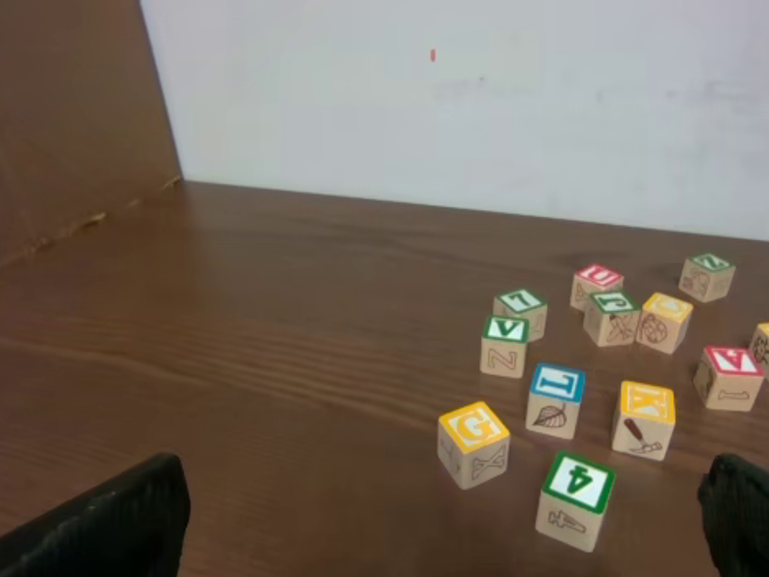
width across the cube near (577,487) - 1.2 inches.
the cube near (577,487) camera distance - 10.2 inches.
